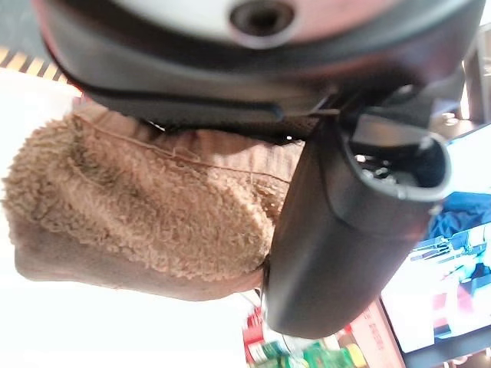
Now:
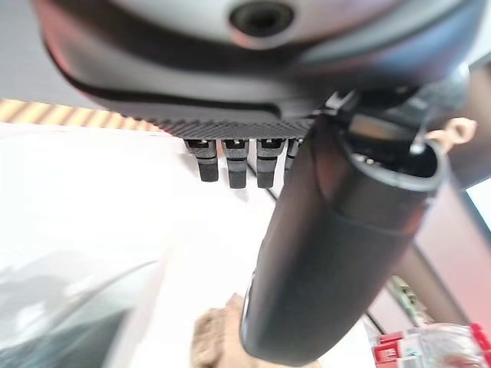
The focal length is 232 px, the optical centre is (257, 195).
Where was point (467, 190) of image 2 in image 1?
hidden
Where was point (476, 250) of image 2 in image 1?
hidden
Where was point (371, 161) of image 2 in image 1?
on the gripper
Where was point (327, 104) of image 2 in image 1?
on the gripper
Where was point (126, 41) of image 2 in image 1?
on the gripper
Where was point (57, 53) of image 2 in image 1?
on the gripper
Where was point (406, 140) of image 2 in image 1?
on the gripper
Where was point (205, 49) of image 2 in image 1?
on the gripper
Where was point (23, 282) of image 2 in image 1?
out of view
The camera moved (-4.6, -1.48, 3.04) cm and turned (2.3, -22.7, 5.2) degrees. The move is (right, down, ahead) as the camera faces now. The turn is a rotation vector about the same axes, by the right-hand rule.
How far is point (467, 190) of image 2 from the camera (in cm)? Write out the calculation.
In image 1: hidden, so can't triangulate
Depth ≈ 113.9 cm
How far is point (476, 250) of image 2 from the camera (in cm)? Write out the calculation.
In image 1: hidden, so can't triangulate
Depth ≈ 120.9 cm
